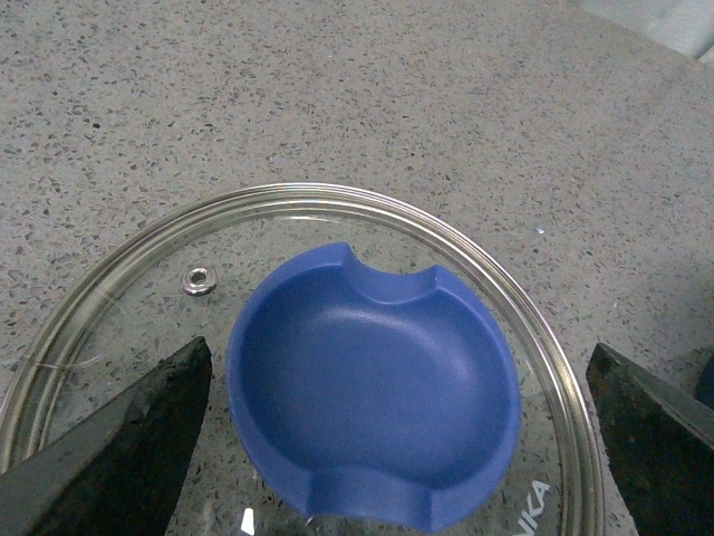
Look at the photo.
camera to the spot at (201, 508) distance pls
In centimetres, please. 11.3 cm.
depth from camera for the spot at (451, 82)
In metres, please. 0.246 m.
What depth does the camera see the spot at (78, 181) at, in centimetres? 15.4 cm.
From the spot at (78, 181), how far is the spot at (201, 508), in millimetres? 116 mm.
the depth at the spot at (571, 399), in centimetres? 15.4 cm.
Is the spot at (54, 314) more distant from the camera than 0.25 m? Nope.
